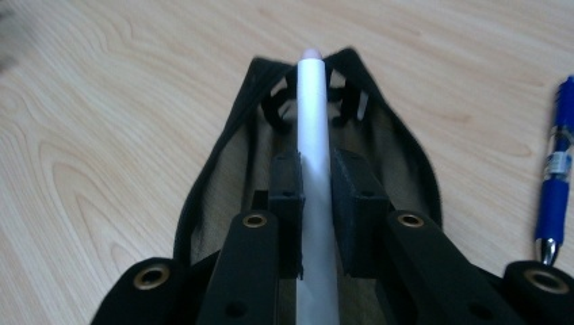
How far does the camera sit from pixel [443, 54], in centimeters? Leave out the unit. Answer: 24.0
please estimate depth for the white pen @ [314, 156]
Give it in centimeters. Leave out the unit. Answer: 9.7
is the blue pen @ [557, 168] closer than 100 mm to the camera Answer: Nope.
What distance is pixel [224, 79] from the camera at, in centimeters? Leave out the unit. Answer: 24.7
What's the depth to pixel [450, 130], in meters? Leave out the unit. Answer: 0.203
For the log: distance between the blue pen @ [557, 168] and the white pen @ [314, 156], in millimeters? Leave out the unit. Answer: 168
